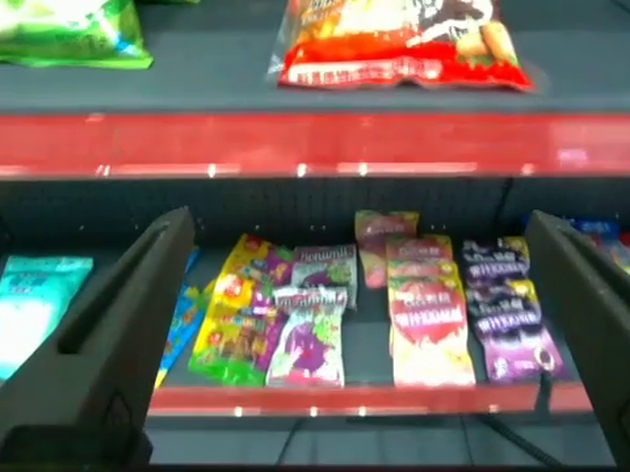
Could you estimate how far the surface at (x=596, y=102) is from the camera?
about 29.0 centimeters

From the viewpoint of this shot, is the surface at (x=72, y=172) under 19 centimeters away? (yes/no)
no

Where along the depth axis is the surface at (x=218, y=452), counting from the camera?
about 88.3 centimeters

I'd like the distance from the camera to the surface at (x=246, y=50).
about 35.9 centimeters

